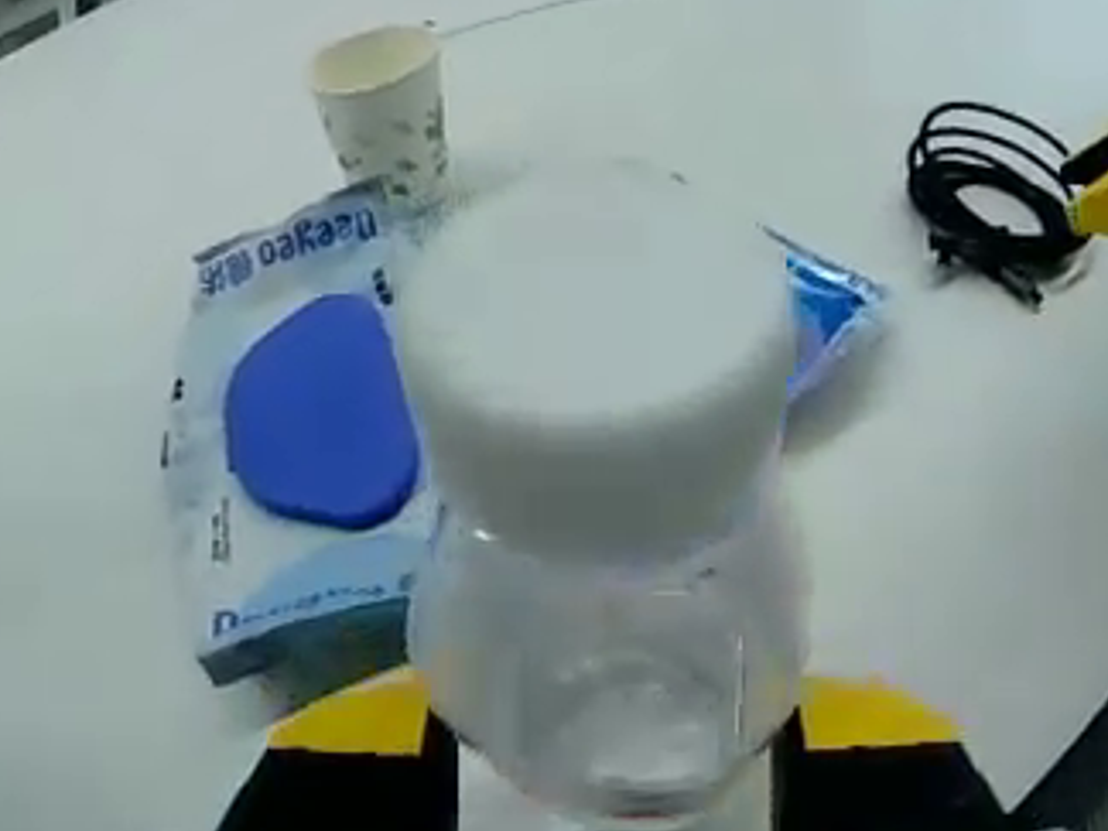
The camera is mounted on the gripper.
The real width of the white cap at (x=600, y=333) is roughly 3.1 centimeters.
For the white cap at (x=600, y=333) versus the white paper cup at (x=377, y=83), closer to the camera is the white cap.
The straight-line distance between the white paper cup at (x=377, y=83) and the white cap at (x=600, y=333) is 27.4 centimeters.
